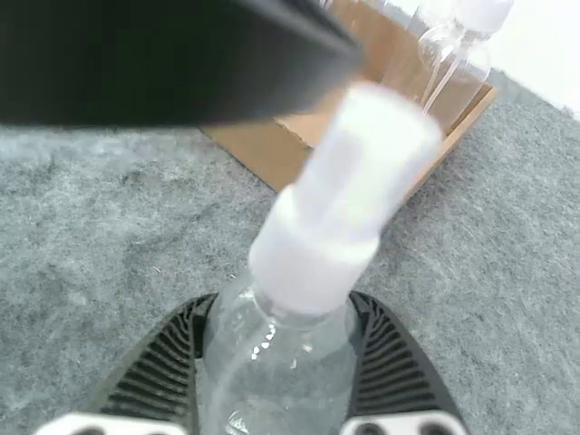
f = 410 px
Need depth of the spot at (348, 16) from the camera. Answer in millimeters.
344 millimeters
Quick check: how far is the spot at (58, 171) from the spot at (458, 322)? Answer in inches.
8.6 inches
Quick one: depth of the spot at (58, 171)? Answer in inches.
8.3 inches
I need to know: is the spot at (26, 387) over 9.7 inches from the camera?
No
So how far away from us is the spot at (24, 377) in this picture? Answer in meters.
0.158 meters
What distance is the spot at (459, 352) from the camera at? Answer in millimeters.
202 millimeters
